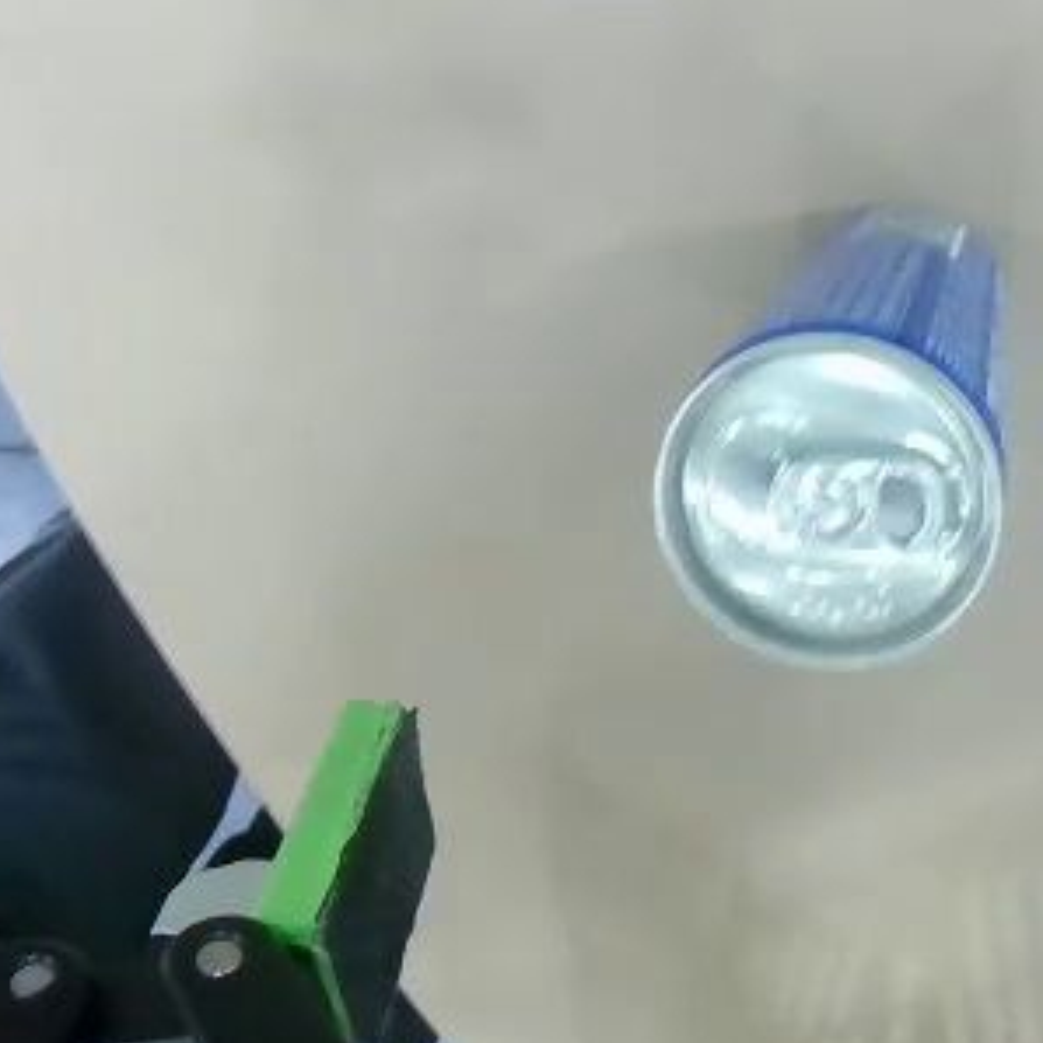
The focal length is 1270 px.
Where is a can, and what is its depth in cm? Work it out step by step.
Pixel: (831, 467)
Edges: (666, 437), (1002, 437)
Span in the image = 1002 − 666 = 336 px
True span ≈ 5.0 cm
Distance from the camera = focal length × true span / span in the image = 1270 × 5.0 / 336 = 18.9 cm
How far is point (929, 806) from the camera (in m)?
0.344
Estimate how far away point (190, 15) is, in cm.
33.0
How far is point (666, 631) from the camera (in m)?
0.347
